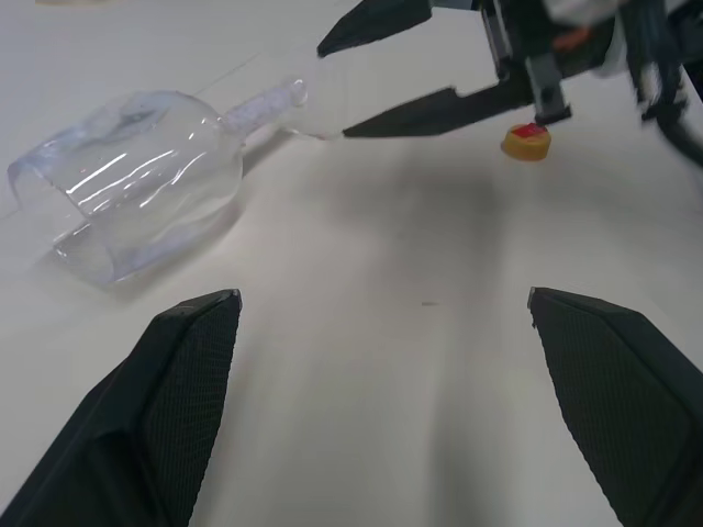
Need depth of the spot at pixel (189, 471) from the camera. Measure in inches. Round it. roughly 3 inches
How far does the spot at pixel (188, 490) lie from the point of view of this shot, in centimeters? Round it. roughly 7 centimeters
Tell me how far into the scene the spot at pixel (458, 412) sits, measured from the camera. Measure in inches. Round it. roughly 7 inches
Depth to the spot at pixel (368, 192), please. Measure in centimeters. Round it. roughly 27 centimeters
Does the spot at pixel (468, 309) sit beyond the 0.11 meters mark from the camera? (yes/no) yes
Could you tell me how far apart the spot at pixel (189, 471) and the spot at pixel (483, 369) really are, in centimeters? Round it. roughly 14 centimeters
